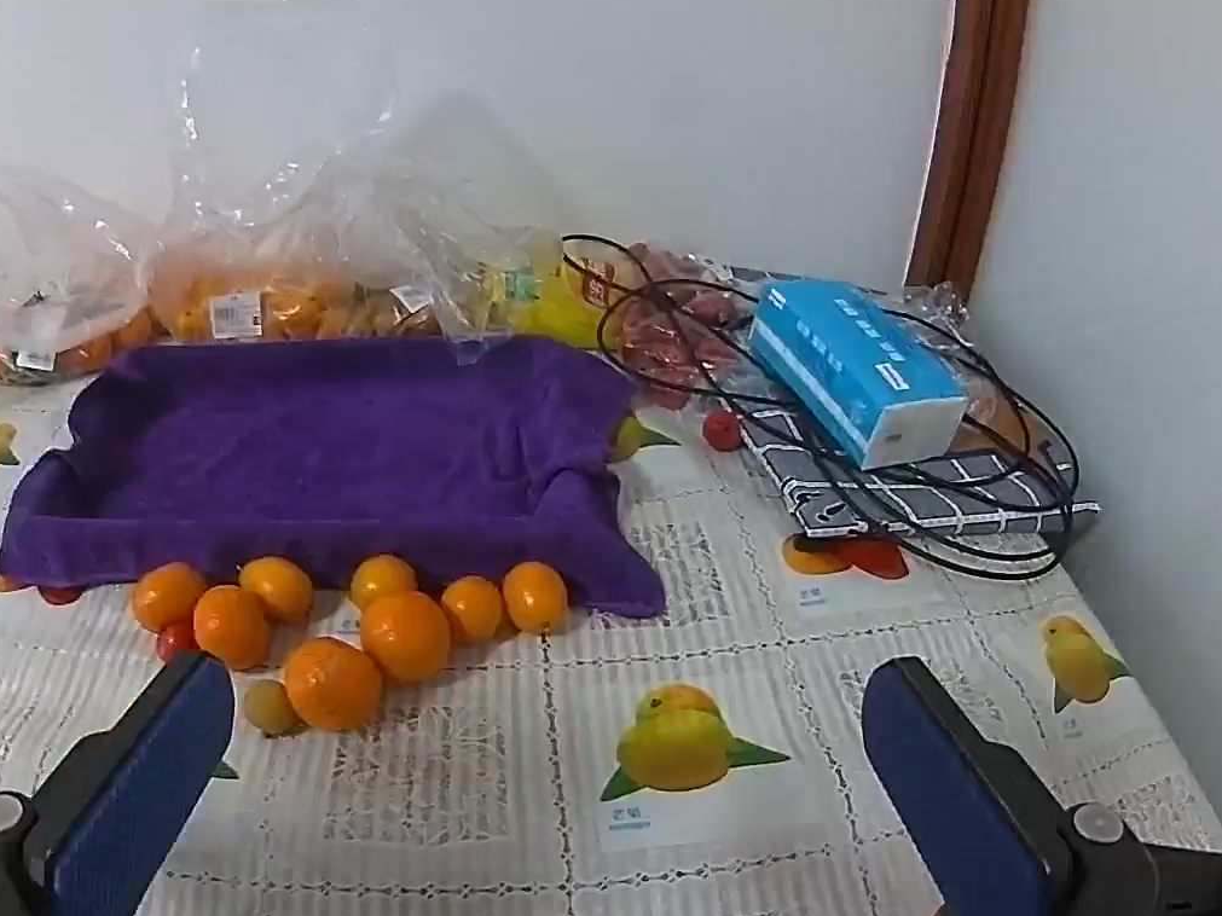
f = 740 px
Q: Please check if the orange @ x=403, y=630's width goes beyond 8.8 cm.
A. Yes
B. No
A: B
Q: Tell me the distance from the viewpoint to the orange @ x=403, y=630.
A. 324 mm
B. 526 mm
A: A
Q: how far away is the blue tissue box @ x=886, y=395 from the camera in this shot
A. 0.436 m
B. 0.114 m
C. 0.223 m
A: A
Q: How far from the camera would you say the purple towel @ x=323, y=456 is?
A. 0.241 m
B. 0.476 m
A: B
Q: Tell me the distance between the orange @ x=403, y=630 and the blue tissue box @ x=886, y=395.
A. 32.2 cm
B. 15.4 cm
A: A
